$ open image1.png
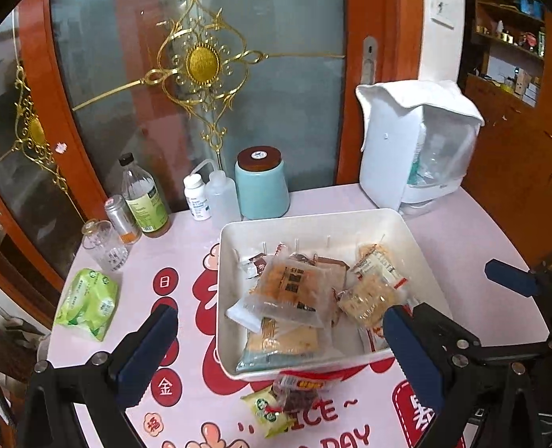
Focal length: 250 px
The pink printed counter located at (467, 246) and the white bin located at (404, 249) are 0.23 m apart.
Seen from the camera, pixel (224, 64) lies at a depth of 0.39 m.
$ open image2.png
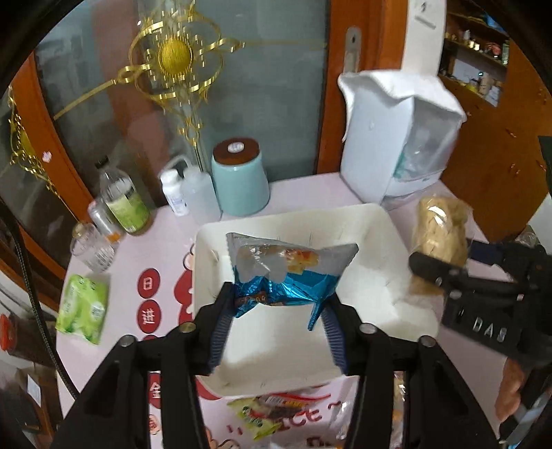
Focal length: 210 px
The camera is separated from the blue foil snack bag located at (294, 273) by 0.10 m.
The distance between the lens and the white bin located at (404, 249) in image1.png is 0.38 m.
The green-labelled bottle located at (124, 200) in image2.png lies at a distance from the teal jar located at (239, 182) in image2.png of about 0.23 m.
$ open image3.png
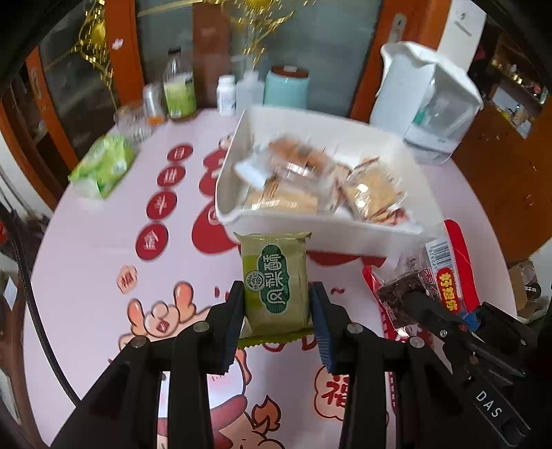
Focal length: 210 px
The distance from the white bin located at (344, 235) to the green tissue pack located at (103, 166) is 0.43 m.
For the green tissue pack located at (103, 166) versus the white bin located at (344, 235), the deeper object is the green tissue pack.
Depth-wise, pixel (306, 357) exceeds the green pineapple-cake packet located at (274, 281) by 0.11 m.
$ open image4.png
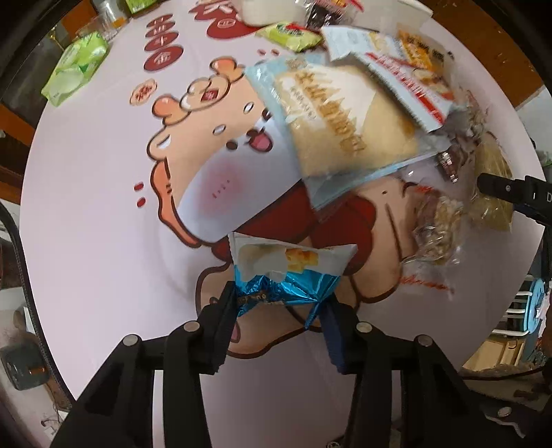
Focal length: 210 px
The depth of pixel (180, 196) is 0.14 m.
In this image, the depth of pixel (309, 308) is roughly 0.13 m.
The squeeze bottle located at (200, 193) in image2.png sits 0.36 m from the camera.
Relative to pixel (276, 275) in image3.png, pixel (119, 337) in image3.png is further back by 0.09 m.
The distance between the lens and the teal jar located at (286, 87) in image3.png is 0.36 m.
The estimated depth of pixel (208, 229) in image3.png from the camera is 0.29 m.
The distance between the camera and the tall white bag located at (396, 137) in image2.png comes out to 0.28 m.
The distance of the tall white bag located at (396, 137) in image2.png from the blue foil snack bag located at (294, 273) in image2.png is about 0.31 m.
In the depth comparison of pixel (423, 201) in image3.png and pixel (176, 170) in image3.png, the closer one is pixel (423, 201) in image3.png.
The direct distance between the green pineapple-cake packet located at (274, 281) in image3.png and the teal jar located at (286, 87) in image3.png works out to 0.42 m.
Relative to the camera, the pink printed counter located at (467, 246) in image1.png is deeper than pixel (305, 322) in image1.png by 0.16 m.
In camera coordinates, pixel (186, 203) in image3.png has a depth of 0.31 m.
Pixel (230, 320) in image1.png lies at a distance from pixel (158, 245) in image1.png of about 0.27 m.
